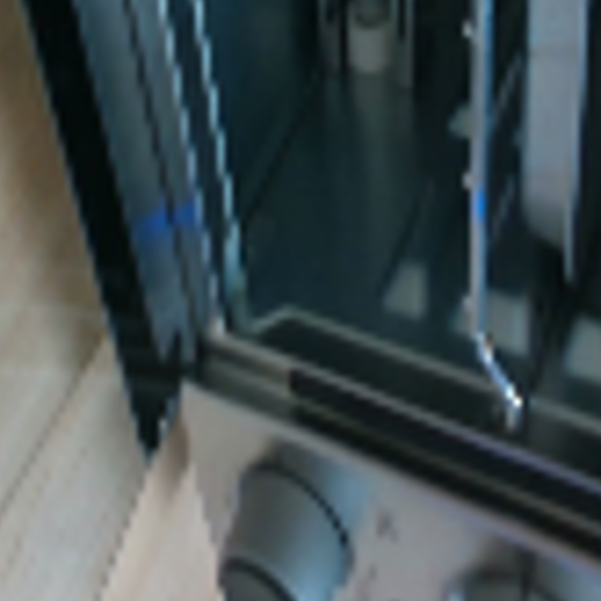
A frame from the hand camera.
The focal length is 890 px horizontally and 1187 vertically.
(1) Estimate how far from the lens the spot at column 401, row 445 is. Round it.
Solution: 0.22 m
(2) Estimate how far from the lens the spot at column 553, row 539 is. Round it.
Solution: 0.20 m
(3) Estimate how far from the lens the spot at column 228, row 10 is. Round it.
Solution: 0.22 m
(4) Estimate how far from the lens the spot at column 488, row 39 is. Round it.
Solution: 0.17 m
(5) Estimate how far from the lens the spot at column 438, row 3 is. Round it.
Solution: 0.27 m
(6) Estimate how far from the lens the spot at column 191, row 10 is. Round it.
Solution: 0.20 m
